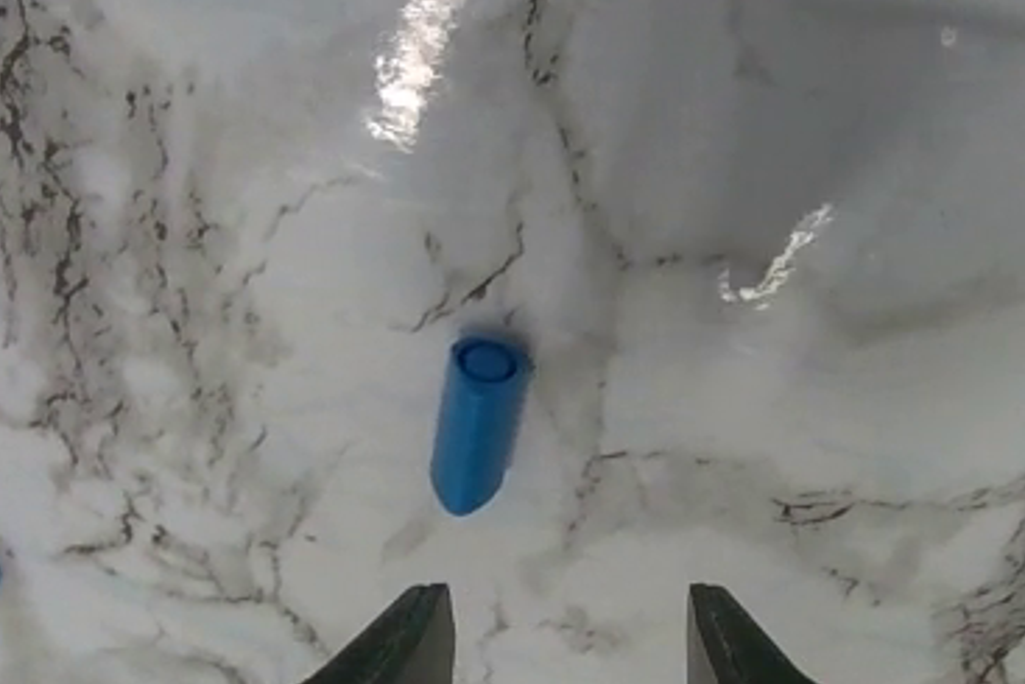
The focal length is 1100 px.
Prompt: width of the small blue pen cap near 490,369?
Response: About 0.5 in.

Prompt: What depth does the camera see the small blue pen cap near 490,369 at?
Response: About 6.8 in.

